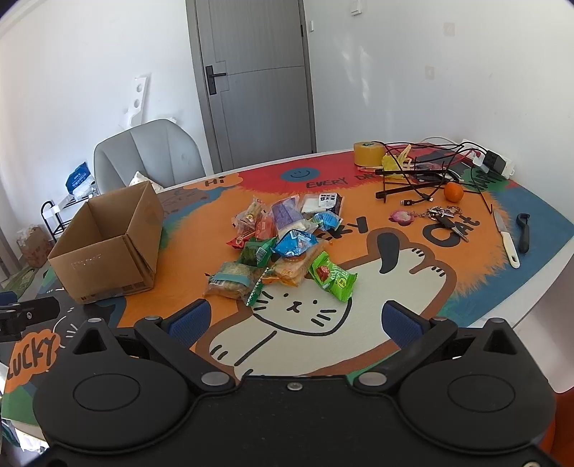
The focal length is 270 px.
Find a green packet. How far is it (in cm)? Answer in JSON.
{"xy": [331, 276], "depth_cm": 30.6}
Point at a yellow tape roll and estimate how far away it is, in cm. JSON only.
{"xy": [365, 153], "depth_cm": 62.1}
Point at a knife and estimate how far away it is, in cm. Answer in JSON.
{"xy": [506, 236], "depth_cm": 35.7}
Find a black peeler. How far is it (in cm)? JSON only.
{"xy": [523, 234], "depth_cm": 34.3}
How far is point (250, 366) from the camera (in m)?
0.25
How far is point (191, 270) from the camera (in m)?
0.38
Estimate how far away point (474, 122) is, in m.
0.64
